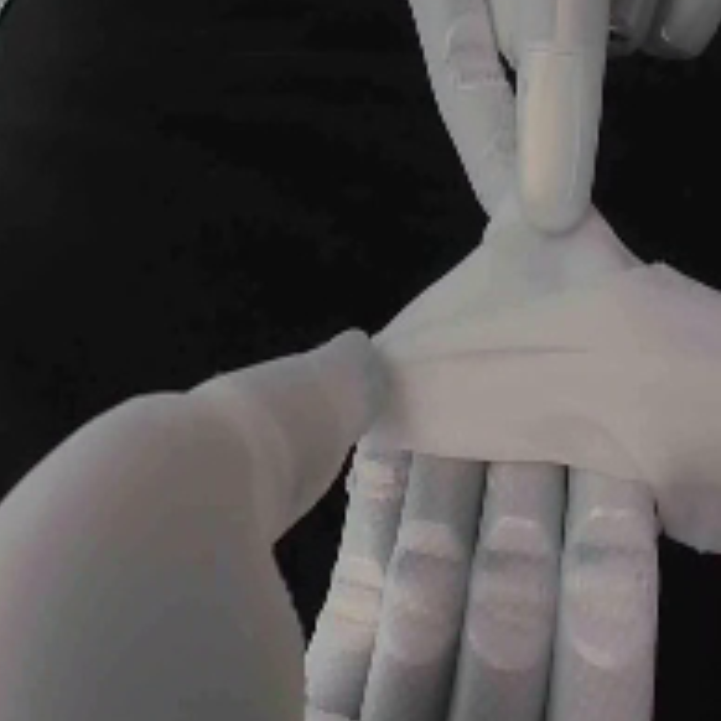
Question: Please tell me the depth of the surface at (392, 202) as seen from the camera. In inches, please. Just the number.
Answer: 26.6

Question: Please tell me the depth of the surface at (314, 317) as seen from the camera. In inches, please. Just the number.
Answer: 25.1

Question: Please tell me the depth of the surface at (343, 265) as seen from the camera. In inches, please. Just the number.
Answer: 25.8

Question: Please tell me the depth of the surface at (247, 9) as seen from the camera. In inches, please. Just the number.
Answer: 33.4

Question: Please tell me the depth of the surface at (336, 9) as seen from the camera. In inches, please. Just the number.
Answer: 32.1

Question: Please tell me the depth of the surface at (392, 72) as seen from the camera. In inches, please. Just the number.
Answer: 29.6

